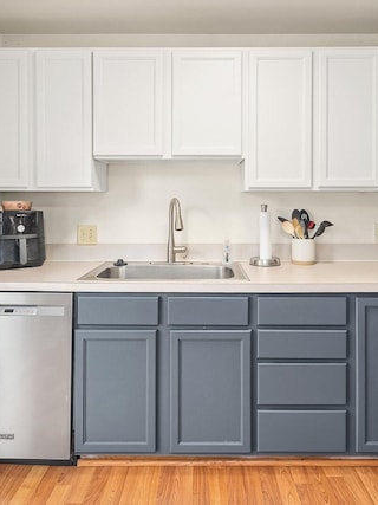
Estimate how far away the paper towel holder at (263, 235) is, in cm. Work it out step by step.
Edge pixels: (266, 204), (254, 266)
Physical span: about 35.4 cm
Span in the image = sqrt((266 - 254)^2 + (266 - 204)^2) = 63 px
Focal length: about 520 px
Depth = focal length * physical span / span in the image = 520 * 35.4 / 63 = 292.2 cm
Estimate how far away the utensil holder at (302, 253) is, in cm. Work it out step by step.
Edge pixels: (303, 238), (303, 264)
Physical span: about 14.5 cm
Span in the image = 264 - 238 = 26 px
Depth = focal length * physical span / span in the image = 520 * 14.5 / 26 = 290.0 cm
